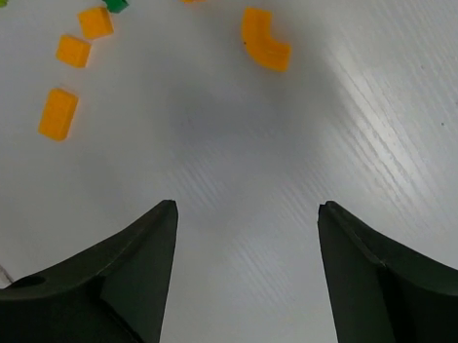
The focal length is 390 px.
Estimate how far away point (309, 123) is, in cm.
24.4
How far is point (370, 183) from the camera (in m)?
0.249
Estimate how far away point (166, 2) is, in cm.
23.5
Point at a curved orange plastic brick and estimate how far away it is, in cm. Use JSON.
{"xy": [265, 39], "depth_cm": 22.9}
